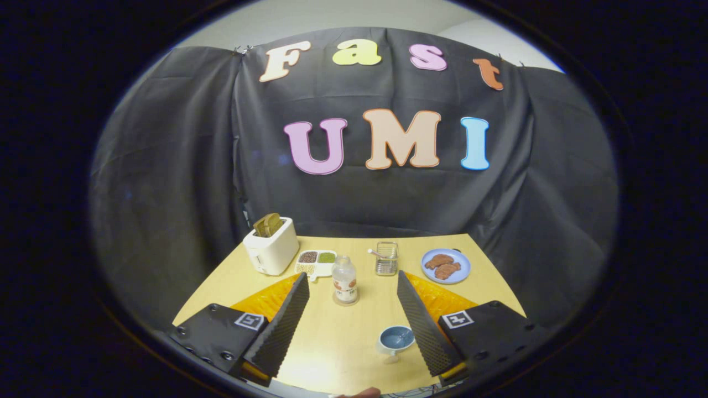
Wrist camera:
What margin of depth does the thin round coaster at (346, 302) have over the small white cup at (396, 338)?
about 15.2 centimeters
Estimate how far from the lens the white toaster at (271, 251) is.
about 50.9 centimeters
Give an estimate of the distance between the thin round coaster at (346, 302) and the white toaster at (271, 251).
about 28.8 centimeters
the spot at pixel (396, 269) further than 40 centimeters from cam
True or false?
true
